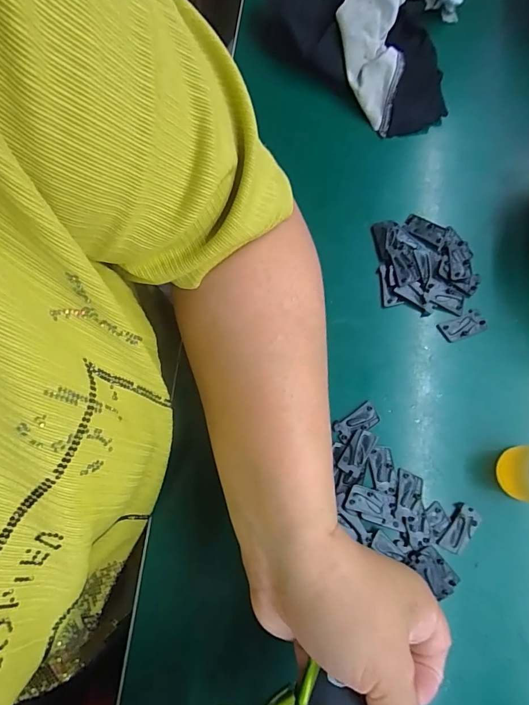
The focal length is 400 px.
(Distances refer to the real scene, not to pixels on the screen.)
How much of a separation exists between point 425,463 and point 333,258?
17.0cm

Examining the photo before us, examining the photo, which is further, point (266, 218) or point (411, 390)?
point (411, 390)

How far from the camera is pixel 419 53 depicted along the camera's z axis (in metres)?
0.346

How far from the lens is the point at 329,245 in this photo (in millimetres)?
328

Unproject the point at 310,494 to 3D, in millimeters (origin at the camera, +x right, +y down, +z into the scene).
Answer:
(23, 72, 201)

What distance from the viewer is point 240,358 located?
0.218 m

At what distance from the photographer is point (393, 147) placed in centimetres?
34.4

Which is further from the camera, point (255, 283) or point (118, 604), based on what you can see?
point (118, 604)

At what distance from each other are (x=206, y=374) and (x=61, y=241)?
11.8 cm

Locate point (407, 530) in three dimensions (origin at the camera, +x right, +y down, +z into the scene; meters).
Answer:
(0.097, 0.120, 0.268)

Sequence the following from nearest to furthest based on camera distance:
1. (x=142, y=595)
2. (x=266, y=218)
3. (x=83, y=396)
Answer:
(x=83, y=396)
(x=266, y=218)
(x=142, y=595)

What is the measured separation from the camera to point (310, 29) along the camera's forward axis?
0.347 meters

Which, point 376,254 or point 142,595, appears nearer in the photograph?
point 142,595

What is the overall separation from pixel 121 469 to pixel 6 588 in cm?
6.2

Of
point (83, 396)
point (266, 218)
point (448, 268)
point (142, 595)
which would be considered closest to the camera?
point (83, 396)

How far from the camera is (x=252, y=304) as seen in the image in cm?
22.2

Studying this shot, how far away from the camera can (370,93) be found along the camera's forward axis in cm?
33.8

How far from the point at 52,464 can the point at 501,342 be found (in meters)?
0.307

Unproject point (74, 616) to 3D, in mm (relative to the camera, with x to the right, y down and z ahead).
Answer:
(-137, 190, 282)

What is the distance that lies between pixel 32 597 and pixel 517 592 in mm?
292

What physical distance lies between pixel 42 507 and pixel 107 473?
0.028 metres

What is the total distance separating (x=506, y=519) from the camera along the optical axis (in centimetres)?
27.6

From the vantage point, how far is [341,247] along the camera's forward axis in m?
0.325
